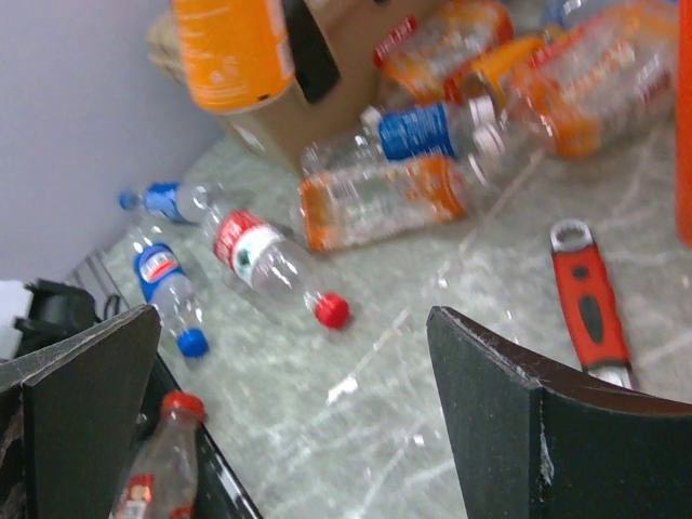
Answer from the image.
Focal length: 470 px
With 10 cm more along my pointing direction, would I still be short of the blue-labelled bottle at <167, 287>? (yes/no)
Answer:
Yes.
How far do the fingertips need to slide left or right to match up with the tan toolbox at <278, 127>? Report lengths in cm.
Answer:
Approximately 3.3 cm left.
What lateral offset do the fingertips have to make up to be aligned with the blue-labelled bottle at <167, 287>? Report lengths in cm.
Answer:
For the blue-labelled bottle at <167, 287>: 16.5 cm left.
Along the approach direction, how far must the gripper still advance to reach the tan toolbox at <278, 127>? Report lengths in cm.
Answer:
About 37.5 cm along the axis.
